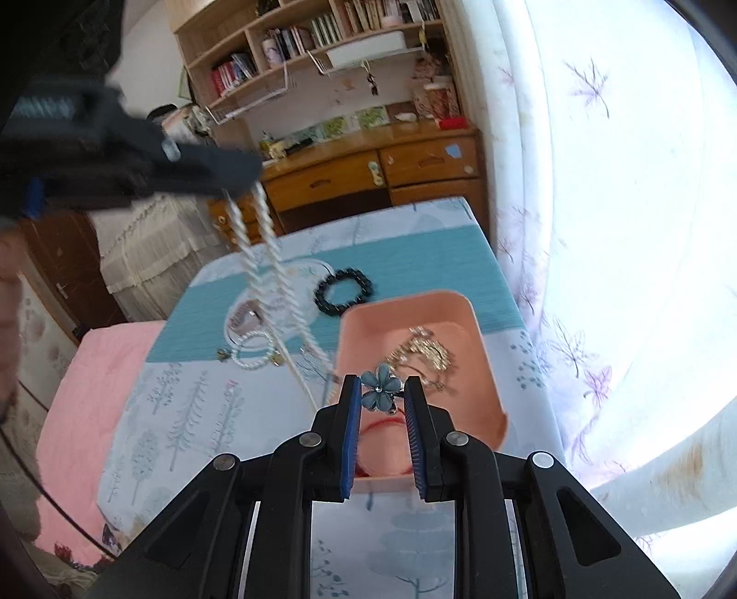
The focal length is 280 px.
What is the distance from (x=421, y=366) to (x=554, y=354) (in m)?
0.283

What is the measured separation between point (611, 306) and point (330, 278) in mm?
388

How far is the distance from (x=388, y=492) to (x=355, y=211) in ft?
3.379

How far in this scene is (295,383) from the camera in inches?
11.96

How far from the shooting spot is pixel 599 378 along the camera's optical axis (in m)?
0.327

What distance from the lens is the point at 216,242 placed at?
1.243m

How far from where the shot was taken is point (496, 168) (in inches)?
22.98

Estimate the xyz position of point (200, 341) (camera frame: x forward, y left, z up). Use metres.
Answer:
(0.417, 0.311, -0.041)

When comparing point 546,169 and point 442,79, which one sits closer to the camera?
point 546,169

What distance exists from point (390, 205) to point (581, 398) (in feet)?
2.967

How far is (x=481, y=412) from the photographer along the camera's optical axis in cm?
22.2

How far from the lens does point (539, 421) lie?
202 mm

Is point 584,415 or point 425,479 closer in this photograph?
point 425,479

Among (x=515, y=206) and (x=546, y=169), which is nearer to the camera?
(x=546, y=169)

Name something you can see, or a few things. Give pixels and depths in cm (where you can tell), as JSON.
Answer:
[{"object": "white twisted necklace", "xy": [282, 270]}, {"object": "tray", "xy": [456, 304], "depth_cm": 27.9}, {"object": "pearl bracelet", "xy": [251, 355]}, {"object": "red string", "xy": [383, 422]}]

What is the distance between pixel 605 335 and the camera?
0.926ft

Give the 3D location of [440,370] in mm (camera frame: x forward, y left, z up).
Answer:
(262, -57, -51)

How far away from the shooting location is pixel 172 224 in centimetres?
106.6
